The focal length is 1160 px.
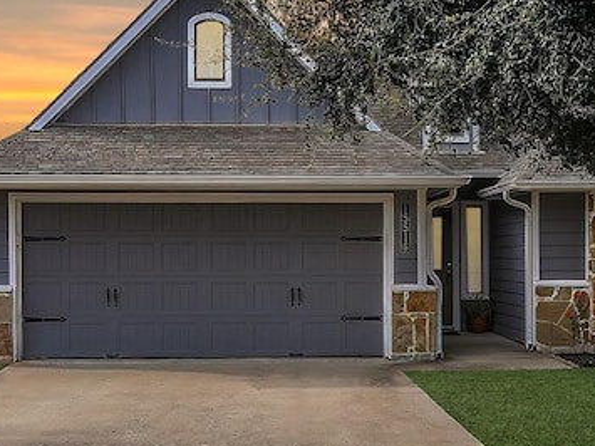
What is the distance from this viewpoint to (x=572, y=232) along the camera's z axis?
17.8 metres

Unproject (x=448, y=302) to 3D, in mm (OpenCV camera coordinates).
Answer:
(2756, 1456, 21230)

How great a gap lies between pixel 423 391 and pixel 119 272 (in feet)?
17.6

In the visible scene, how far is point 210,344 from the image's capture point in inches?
673

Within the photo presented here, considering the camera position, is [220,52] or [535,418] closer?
[535,418]

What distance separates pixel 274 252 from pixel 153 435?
6.00 meters

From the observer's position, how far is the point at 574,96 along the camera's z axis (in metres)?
9.44

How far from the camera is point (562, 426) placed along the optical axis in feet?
36.7

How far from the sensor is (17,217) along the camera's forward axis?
17.0 metres

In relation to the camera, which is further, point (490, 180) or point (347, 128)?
point (490, 180)

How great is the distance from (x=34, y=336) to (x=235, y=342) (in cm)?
290

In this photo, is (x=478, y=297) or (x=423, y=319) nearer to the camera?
(x=423, y=319)

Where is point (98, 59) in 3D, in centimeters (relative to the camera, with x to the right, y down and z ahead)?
(-298, -245, 1761)

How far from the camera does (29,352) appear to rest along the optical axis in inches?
679

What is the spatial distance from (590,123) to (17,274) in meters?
8.89

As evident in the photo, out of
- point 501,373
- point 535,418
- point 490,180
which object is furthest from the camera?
point 490,180

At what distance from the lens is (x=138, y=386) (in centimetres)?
1457

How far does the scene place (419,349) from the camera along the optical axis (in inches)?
660

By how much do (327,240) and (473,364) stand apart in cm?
277

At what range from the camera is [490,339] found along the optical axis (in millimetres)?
19588

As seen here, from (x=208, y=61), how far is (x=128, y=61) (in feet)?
3.96

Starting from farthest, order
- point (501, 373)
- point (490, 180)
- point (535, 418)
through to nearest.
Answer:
point (490, 180)
point (501, 373)
point (535, 418)

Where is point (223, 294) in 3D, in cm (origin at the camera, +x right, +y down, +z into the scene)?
(-106, 103, 1706)
